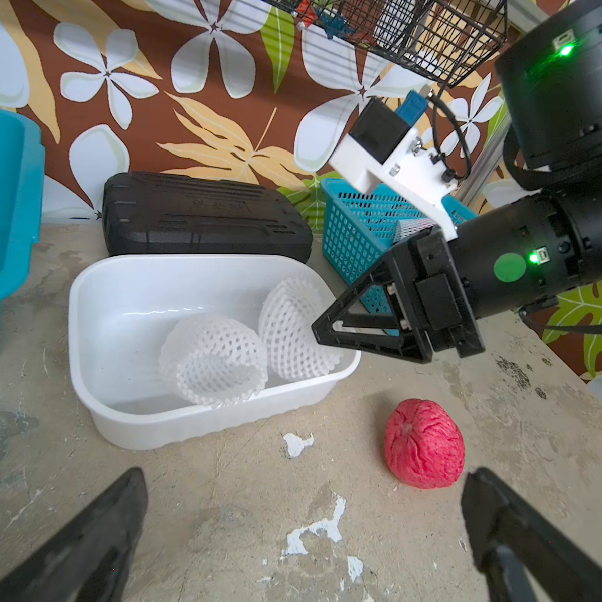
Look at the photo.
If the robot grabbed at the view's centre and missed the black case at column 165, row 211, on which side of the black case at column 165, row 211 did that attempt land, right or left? Right.
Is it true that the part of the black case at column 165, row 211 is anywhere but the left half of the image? No.
